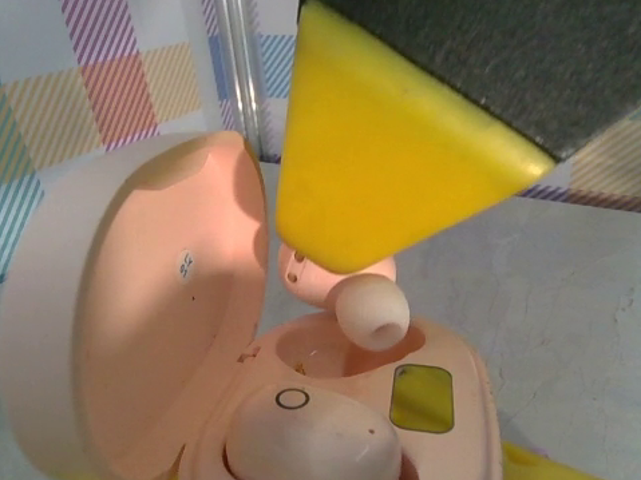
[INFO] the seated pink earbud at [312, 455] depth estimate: 55 millimeters
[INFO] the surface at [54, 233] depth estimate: 48 millimeters
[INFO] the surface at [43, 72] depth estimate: 554 millimeters
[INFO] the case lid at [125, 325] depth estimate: 65 millimeters
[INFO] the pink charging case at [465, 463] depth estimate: 59 millimeters
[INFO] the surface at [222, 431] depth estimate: 65 millimeters
